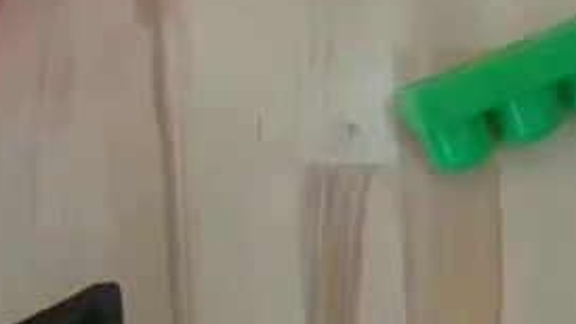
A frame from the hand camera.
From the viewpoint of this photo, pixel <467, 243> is 29.2 centimeters away.
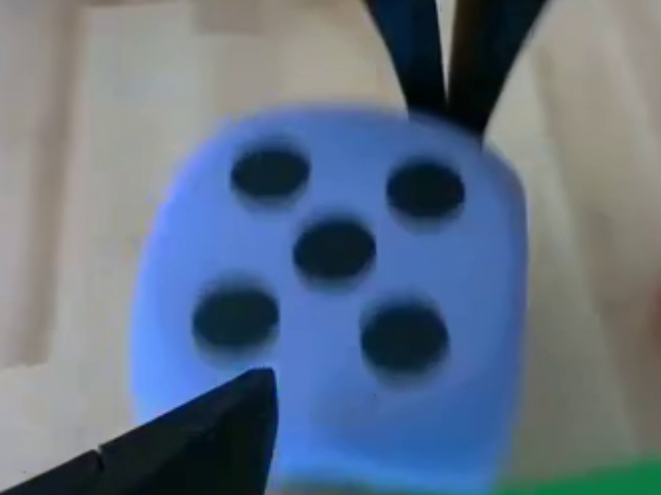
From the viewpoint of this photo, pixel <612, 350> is 19.8 centimeters away.
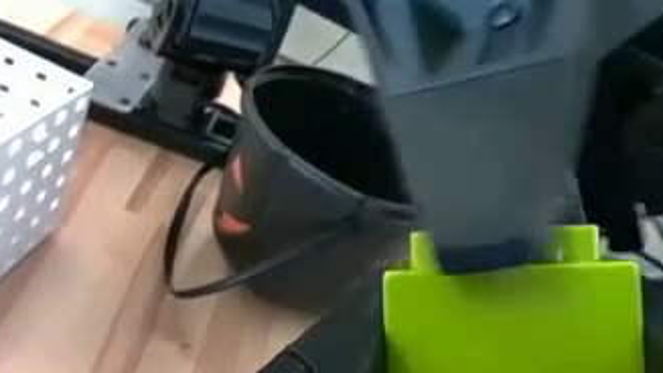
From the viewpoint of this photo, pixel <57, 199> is 46.4 centimeters away.
